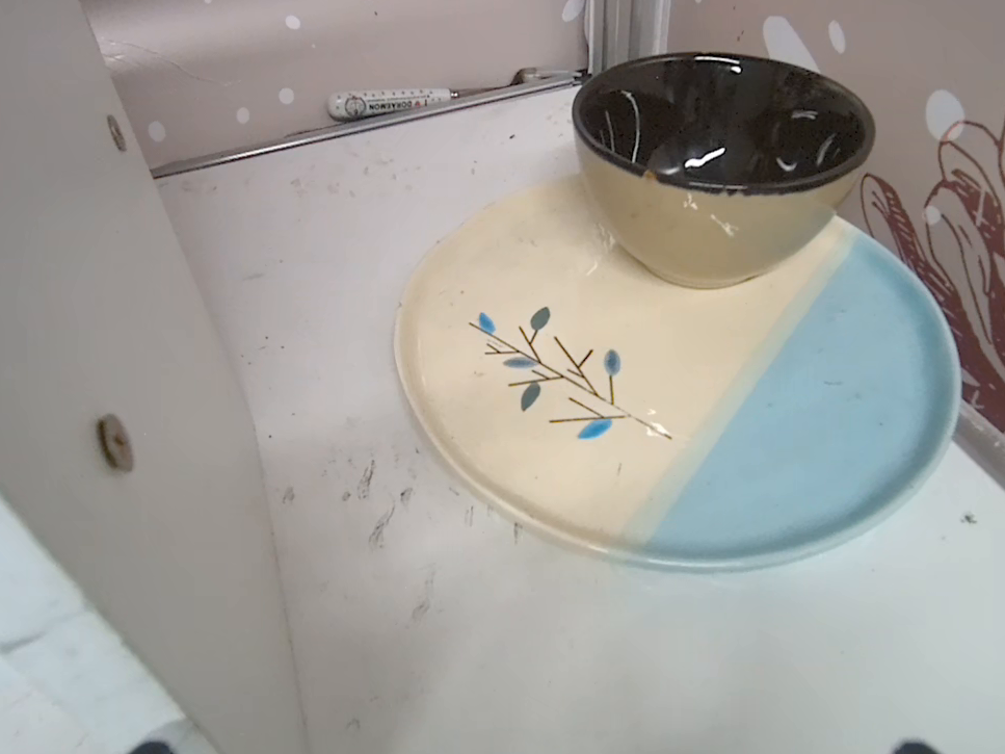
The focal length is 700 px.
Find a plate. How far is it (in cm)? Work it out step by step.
Location: (689, 429)
Endpoints: (394, 337), (953, 425)
Size in the image = √((953 - 394)² + (425 - 337)²) = 566 px
True size ≈ 20.1 cm
Distance = focal length · true size / size in the image = 700 · 20.1 / 566 = 24.9 cm
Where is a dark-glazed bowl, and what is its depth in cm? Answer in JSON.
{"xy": [724, 147], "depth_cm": 31.2}
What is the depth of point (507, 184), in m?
0.369
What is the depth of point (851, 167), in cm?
24.0
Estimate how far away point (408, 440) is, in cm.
25.1
